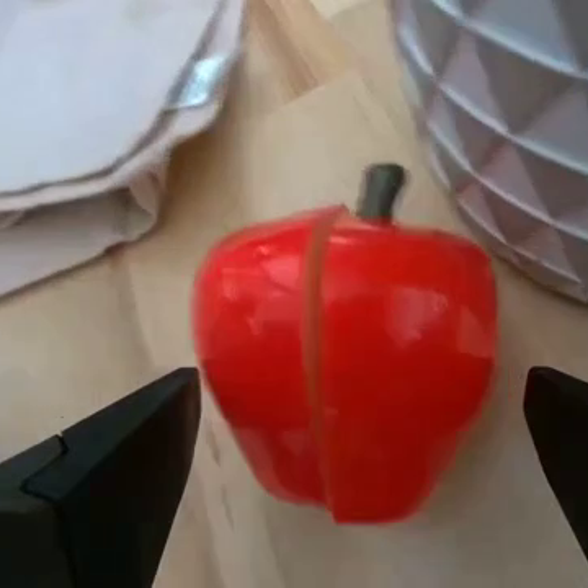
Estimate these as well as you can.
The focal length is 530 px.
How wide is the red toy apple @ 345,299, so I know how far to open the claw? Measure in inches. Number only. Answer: 2.1
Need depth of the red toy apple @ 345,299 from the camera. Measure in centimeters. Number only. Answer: 8.1
